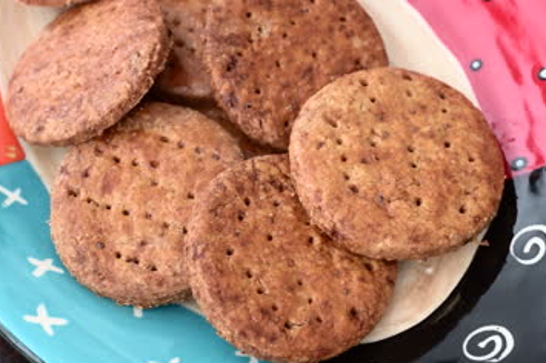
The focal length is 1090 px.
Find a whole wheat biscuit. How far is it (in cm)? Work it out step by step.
Pixel: (396, 165)
Edge pixels: (294, 128), (499, 200)
Span in pixels = sqrt((499 - 294)^2 + (200 - 128)^2) = 217 px
Physical span ≈ 6.5 cm
Depth = focal length * physical span / span in pixels = 1090 * 6.5 / 217 = 32.6 cm
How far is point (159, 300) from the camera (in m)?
0.329
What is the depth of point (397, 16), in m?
0.371
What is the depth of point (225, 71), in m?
0.341
